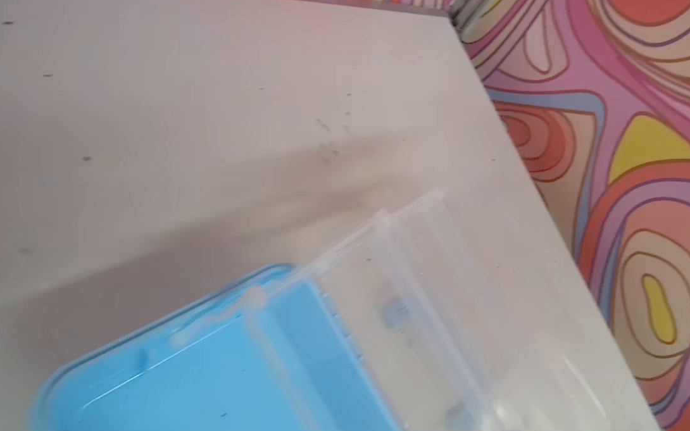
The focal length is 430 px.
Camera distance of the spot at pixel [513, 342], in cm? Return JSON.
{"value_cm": 44.6}
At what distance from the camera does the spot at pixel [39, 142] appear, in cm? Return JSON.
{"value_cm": 33.9}
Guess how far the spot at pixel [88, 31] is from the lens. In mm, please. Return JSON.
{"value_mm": 396}
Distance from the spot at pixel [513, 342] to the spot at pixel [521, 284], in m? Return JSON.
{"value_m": 0.076}
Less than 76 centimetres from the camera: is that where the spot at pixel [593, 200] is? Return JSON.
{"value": true}
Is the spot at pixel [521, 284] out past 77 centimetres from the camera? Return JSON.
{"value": false}
